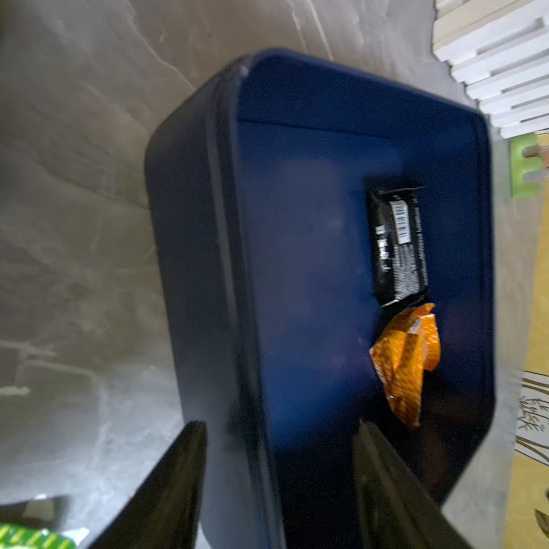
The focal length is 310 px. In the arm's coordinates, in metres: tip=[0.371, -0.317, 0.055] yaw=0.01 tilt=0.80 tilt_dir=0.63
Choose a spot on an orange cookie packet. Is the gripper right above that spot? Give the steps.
Orange cookie packet: pixel (405, 351)
Going straight down, the gripper lands at: (202, 387)
Gap right in the picture ≈ 0.126 m
Gap up in the picture ≈ -0.003 m
Picture right, in the arm's axes = (cos(yaw), sin(yaw)) = (cos(0.01), sin(0.01)) = (1.000, 0.010)
Picture up, in the arm's axes = (-sin(yaw), cos(yaw)) = (-0.010, 1.000)
Move = gap right * picture right + gap up * picture up = 0.126 * (1.000, 0.010) + (-0.003) * (-0.010, 1.000) = (0.126, -0.002) m
Goal = tip + move = (0.371, -0.317) + (0.126, -0.002) = (0.497, -0.319) m
Length of the move = sqrt(0.126^2 + (-0.002)^2) = 0.126 m
Lined up (within 0.02 m)? 0.126 >= 0.02, so no
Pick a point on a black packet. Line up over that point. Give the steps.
Black packet: pixel (393, 207)
Going straight down, the gripper lands at: (202, 387)
Gap right in the picture ≈ 0.128 m
Gap up in the picture ≈ 0.083 m
Picture right, in the arm's axes = (cos(yaw), sin(yaw)) = (cos(0.01), sin(0.01)) = (1.000, 0.010)
Picture up, in the arm's axes = (-sin(yaw), cos(yaw)) = (-0.010, 1.000)
Move = gap right * picture right + gap up * picture up = 0.128 * (1.000, 0.010) + 0.083 * (-0.010, 1.000) = (0.127, 0.084) m
Goal = tip + move = (0.371, -0.317) + (0.127, 0.084) = (0.498, -0.233) m
Length of the move = sqrt(0.127^2 + 0.084^2) = 0.152 m
Lined up before the move (within 0.02 m)? 0.152 >= 0.02, so no
